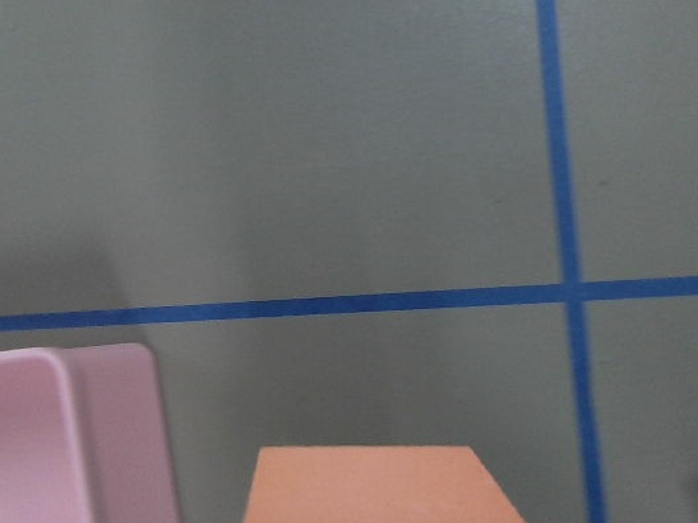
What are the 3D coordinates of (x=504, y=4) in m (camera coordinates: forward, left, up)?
(0.337, -0.085, 0.141)

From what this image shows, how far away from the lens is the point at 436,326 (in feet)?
1.124

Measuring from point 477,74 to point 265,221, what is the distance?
0.145m

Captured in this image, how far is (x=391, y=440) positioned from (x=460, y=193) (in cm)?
14.4

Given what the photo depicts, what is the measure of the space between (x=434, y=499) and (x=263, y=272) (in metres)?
0.240

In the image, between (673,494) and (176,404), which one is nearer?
(673,494)

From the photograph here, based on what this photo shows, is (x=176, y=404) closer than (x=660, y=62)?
No

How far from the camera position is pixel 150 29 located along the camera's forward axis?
0.369 m

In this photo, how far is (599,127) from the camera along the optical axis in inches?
12.97

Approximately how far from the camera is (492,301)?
338 millimetres

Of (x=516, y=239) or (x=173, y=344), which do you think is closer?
(x=516, y=239)

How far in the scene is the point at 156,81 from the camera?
14.49 inches

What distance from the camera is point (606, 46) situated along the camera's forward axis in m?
0.329

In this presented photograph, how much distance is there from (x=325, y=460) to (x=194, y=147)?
0.853 ft

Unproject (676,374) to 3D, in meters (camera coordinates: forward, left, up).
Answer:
(0.324, -0.171, -0.059)

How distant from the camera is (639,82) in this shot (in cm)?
32.7

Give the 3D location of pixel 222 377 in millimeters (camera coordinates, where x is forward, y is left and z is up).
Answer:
(362, 75, -69)

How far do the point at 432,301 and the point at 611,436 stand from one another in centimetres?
11.7

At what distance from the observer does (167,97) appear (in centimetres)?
36.7

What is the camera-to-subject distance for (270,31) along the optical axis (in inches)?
14.06

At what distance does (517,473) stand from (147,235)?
0.255m
